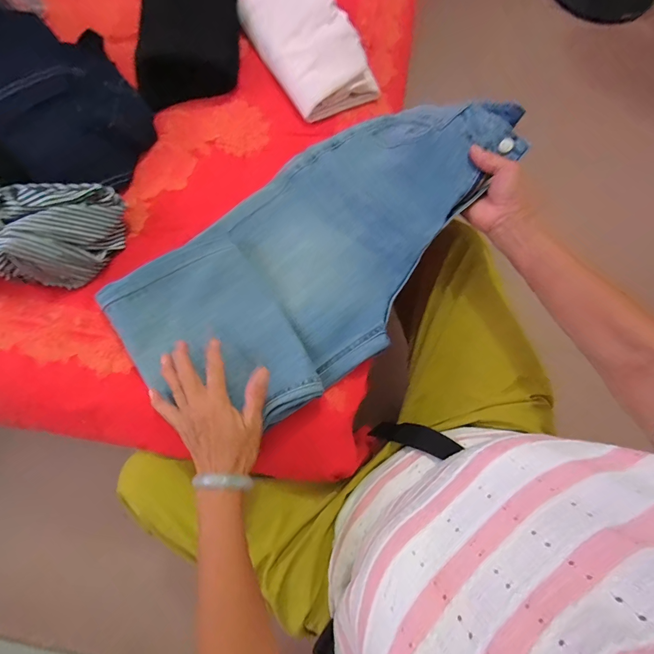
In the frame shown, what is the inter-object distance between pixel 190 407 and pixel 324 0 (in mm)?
628

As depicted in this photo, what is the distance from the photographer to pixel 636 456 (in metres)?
0.223

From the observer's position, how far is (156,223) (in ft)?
1.647

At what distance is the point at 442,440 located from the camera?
0.426m

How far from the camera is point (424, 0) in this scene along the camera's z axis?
1431 millimetres

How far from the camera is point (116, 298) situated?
43.0 cm

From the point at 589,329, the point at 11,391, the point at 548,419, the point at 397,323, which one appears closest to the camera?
the point at 589,329

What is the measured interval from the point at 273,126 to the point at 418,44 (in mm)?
1490

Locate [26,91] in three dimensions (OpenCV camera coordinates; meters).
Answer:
(-0.393, -0.309, 0.446)

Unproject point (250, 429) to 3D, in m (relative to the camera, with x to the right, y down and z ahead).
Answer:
(-0.081, 0.109, 0.362)

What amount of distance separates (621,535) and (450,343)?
1.113ft

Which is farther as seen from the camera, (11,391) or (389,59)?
(389,59)

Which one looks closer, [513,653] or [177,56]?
[513,653]

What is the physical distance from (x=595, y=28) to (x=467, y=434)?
153.3cm

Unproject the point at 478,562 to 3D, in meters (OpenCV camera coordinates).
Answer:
(0.093, 0.145, 0.210)

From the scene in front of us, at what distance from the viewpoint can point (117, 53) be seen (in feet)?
1.843

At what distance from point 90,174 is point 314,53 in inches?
14.71

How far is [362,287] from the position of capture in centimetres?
45.7

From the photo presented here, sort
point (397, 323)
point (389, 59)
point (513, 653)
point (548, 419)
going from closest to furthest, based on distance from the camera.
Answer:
point (513, 653) → point (548, 419) → point (389, 59) → point (397, 323)

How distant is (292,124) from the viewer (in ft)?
1.771

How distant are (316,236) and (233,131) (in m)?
0.234

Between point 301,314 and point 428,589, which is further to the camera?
point 301,314

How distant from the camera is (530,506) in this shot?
220 mm
